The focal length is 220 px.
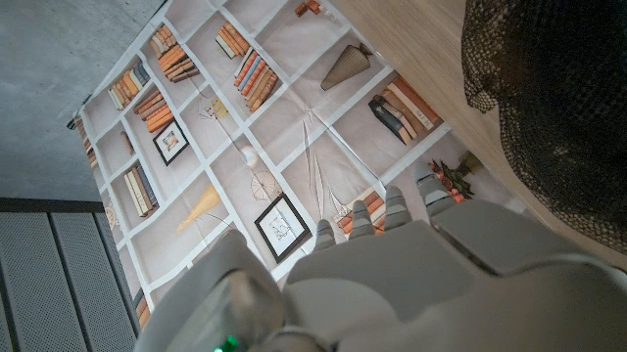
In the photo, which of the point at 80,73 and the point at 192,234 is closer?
the point at 192,234

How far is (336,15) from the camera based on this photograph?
1.789 ft

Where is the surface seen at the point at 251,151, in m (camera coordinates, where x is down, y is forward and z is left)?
(-0.072, 0.549, 0.145)

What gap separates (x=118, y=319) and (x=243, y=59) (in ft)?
4.61

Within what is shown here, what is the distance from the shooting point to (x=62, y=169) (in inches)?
44.19

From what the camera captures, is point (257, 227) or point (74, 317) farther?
point (74, 317)

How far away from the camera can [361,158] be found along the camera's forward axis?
47.1 centimetres

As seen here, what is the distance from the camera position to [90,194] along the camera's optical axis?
1.34 metres

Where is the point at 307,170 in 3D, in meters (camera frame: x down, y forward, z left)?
(-0.024, 0.497, 0.004)

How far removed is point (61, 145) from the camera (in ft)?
3.39

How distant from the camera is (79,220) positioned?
1.28 metres

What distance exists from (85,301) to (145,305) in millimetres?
918

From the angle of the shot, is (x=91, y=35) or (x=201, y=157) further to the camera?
(x=91, y=35)

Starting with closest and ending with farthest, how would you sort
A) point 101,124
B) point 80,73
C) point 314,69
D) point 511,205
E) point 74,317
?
point 511,205
point 314,69
point 101,124
point 80,73
point 74,317

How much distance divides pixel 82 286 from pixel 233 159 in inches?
48.96

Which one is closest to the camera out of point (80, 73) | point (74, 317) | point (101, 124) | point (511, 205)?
point (511, 205)

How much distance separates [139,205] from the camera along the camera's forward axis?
63.0 cm

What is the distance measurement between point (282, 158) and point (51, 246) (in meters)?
1.42

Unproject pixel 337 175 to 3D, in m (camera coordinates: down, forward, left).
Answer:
(-0.013, 0.477, -0.063)

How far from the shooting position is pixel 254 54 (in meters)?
0.60

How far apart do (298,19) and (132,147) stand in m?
0.61

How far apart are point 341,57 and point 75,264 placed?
1.60 metres

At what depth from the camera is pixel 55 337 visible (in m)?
0.94
